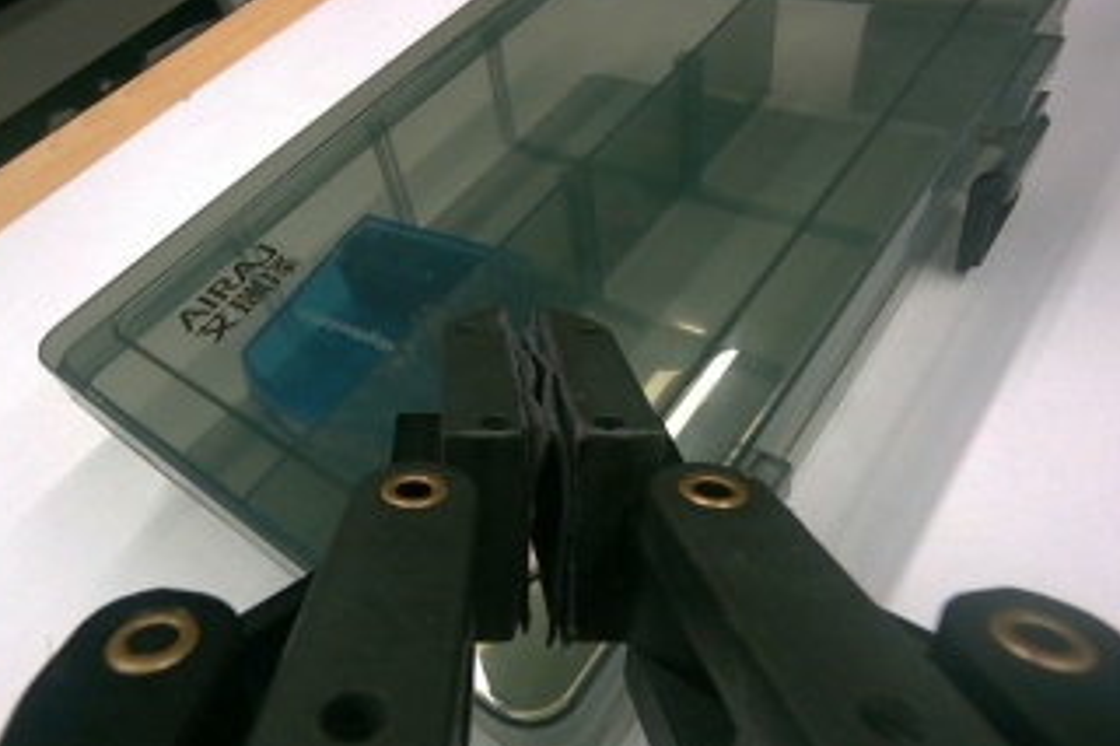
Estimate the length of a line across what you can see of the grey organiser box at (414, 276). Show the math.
Physical span ≈ 20.9 cm
Endpoints: (45, 347), (1028, 159)
Apparent span = √((1028 - 45)² + (347 - 159)²) = 1001 px
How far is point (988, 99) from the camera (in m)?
0.148
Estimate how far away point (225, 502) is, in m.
0.129
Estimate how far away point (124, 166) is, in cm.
29.6
